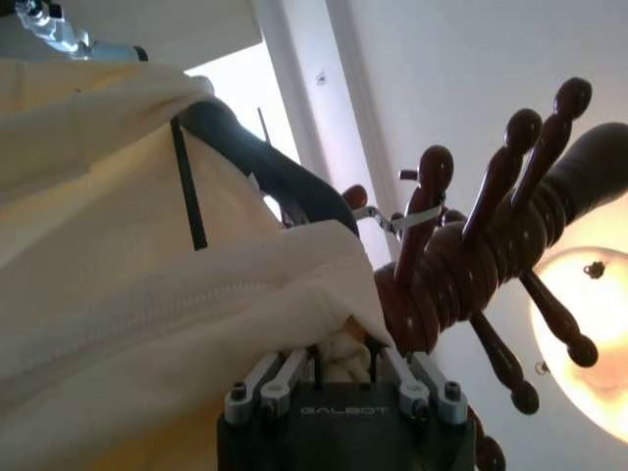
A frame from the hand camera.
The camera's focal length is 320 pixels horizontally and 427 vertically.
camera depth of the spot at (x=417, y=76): 2.07 m
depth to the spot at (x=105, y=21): 2.79 m
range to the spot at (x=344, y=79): 2.58 m
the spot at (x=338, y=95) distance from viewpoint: 2.75 m
